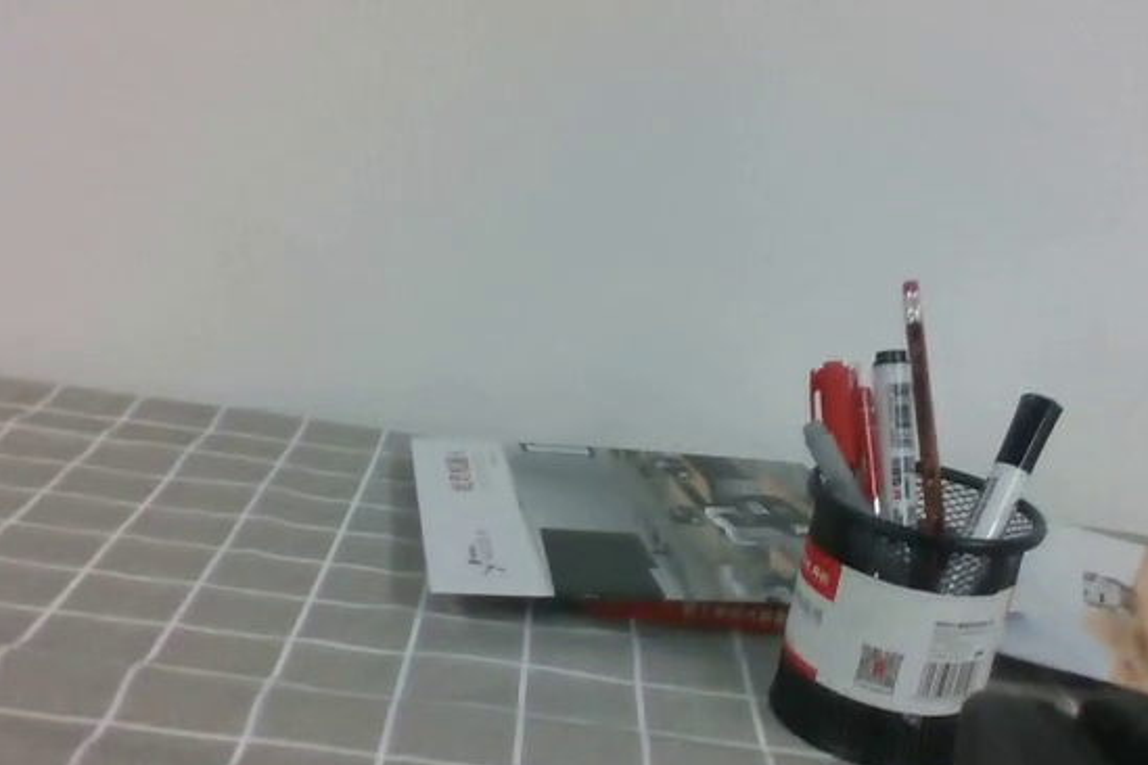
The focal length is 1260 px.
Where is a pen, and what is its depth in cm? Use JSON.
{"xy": [839, 479], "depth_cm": 48.4}
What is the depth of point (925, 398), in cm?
52.3
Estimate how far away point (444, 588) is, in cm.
55.0
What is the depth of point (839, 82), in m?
0.70
